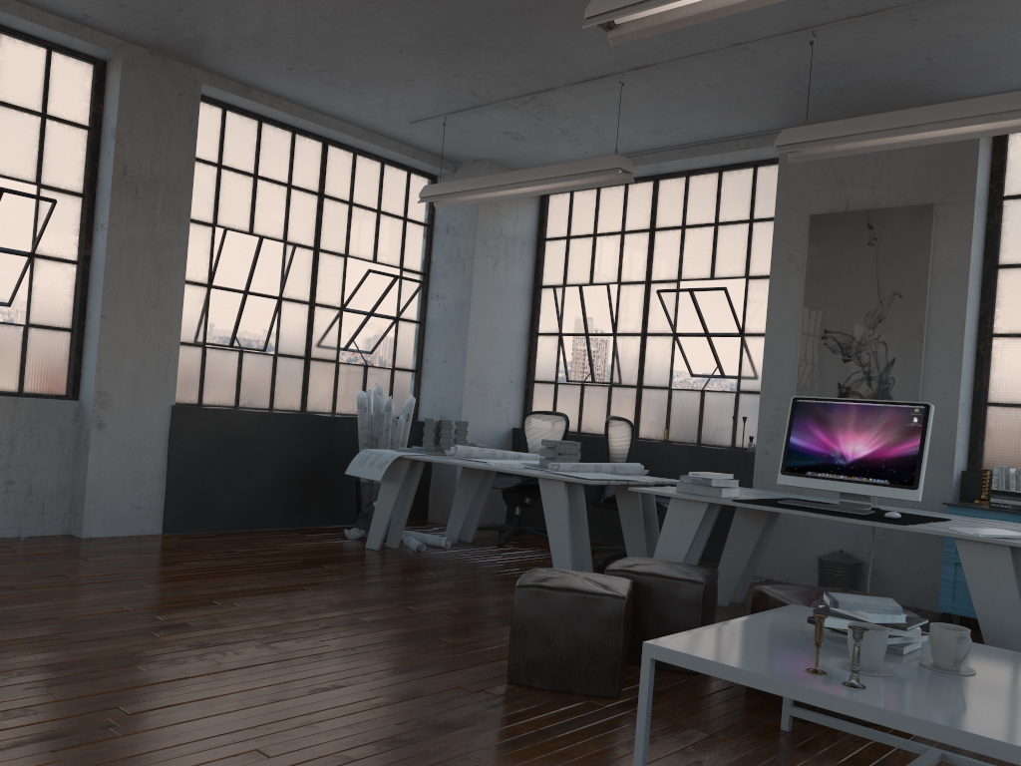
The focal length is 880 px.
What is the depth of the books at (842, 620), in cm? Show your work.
Edges: (807, 617), (929, 623)
Real size ≈ 36.9 cm
Apparent size = √((929 − 807)² + (623 − 617)²) = 122 px
Distance from the camera = focal length × real size ÷ apparent size = 880 × 36.9 ÷ 122 = 266.2 cm
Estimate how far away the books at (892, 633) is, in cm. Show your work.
Edges: (807, 622), (922, 636)
Real size ≈ 35.1 cm
Apparent size = √((922 − 807)² + (636 − 622)²) = 116 px
Distance from the camera = focal length × real size ÷ apparent size = 880 × 35.1 ÷ 116 = 266.3 cm
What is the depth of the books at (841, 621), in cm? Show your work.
Edges: (826, 618), (927, 625)
Real size ≈ 30.6 cm
Apparent size = √((927 − 826)² + (625 − 618)²) = 101 px
Distance from the camera = focal length × real size ÷ apparent size = 880 × 30.6 ÷ 101 = 266.6 cm
